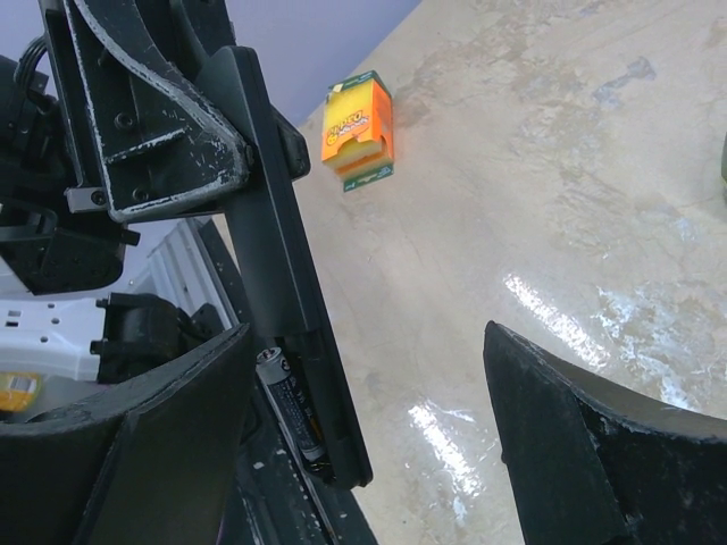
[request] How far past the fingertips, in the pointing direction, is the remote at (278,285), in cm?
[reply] 1.0 centimeters
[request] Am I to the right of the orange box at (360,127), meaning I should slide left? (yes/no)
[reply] Yes
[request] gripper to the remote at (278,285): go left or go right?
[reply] Left
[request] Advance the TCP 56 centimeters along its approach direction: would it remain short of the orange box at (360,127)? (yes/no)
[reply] No
